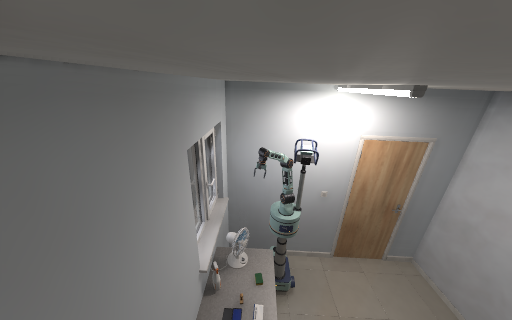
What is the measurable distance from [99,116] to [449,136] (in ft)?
10.619

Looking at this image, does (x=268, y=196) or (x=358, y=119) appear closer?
(x=358, y=119)

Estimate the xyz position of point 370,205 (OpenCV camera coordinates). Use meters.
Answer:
(1.628, 0.647, 2.613)

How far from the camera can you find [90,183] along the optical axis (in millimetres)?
465

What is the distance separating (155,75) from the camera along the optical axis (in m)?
0.726

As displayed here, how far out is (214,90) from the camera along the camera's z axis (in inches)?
64.32

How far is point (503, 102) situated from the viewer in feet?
6.342

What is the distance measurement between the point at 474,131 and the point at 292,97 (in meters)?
2.203

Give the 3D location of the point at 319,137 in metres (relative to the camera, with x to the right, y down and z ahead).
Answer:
(0.782, -0.277, 2.262)

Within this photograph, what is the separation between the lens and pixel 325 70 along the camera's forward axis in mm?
351

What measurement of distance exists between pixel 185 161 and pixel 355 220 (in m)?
2.660

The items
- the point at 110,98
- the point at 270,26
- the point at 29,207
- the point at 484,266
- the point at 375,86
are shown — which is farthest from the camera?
the point at 484,266

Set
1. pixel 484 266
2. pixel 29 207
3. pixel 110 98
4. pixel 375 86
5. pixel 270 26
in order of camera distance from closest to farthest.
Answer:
pixel 270 26
pixel 29 207
pixel 110 98
pixel 375 86
pixel 484 266

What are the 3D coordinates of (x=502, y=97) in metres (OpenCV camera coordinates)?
(2.607, -0.661, 1.943)

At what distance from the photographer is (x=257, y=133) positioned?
7.444 feet

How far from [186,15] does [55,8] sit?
6.0 cm

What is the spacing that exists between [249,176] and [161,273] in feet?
5.630

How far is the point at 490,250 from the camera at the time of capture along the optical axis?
1.984 meters

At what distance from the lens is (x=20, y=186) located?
0.328 m

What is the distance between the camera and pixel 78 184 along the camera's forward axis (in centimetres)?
43.4

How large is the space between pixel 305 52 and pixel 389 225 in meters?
3.389

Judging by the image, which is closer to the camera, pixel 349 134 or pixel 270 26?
pixel 270 26
